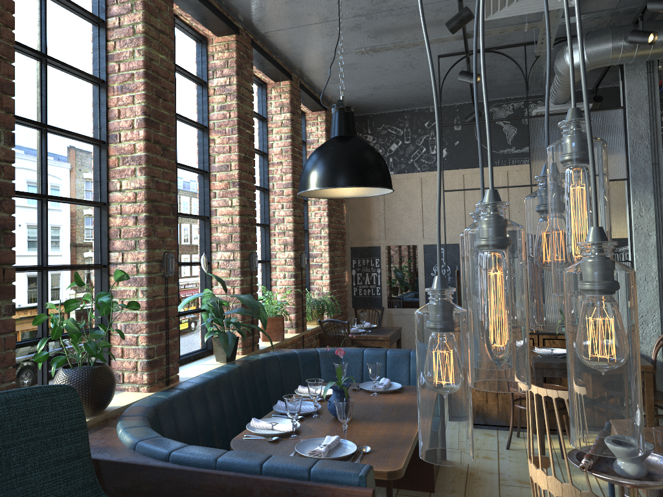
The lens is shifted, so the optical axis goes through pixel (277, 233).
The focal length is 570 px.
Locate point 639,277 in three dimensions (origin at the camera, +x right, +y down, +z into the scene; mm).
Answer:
(2872, 345, 4525)

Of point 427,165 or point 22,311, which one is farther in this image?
point 427,165

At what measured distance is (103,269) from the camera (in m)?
3.13

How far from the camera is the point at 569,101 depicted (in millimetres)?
5515

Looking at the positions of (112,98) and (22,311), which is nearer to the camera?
(22,311)

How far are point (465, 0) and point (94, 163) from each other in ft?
9.28

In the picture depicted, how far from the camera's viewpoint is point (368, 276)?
7.11 meters

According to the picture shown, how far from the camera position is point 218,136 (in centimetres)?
429

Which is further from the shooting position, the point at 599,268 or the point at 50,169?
the point at 50,169

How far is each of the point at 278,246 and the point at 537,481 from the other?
11.2 feet

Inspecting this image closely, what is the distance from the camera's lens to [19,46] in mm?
2606

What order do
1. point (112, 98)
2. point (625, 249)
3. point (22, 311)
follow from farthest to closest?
point (625, 249) → point (112, 98) → point (22, 311)

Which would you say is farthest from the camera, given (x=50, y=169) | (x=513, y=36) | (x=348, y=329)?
(x=348, y=329)

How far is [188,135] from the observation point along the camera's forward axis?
13.5 feet

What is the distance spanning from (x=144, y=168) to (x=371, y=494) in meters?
2.03

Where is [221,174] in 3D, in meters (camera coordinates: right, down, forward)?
(-0.42, -0.44, 4.27)

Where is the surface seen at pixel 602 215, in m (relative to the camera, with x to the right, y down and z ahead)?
(0.44, -0.02, 0.78)

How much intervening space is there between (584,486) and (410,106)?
4.54m

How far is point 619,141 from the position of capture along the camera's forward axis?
4668 mm

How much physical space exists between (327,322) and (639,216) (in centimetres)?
279

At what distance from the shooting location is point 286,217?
5.38 m

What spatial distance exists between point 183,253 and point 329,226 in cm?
281

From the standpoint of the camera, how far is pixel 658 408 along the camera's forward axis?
427 centimetres
